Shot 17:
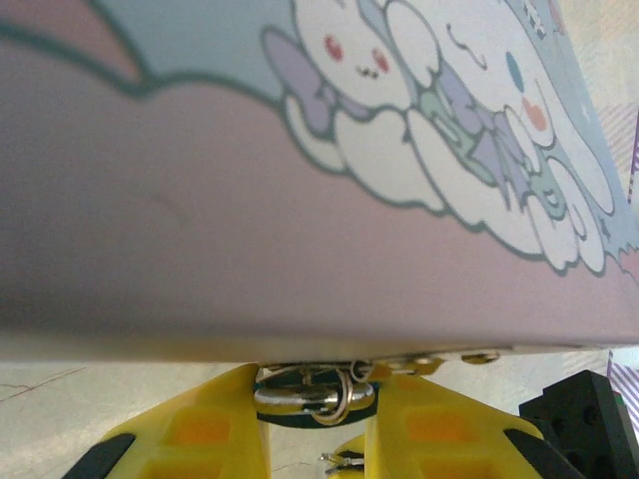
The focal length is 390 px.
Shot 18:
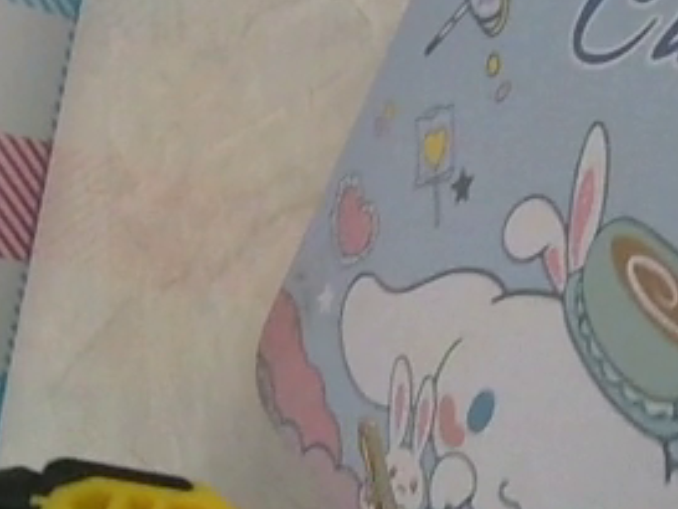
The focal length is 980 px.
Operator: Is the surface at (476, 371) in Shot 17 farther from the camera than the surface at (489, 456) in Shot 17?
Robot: yep
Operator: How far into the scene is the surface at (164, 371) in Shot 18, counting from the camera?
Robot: 45.8 centimetres
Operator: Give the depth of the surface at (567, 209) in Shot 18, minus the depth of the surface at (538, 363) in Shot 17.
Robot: -19.1 centimetres
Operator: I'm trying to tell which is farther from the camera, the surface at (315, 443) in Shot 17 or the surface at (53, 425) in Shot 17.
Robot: the surface at (315, 443) in Shot 17
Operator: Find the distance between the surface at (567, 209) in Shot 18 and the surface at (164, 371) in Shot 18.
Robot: 33.3 centimetres
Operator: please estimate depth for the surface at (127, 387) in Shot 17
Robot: 13.1 centimetres
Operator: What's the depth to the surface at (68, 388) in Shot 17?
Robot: 12.0 centimetres
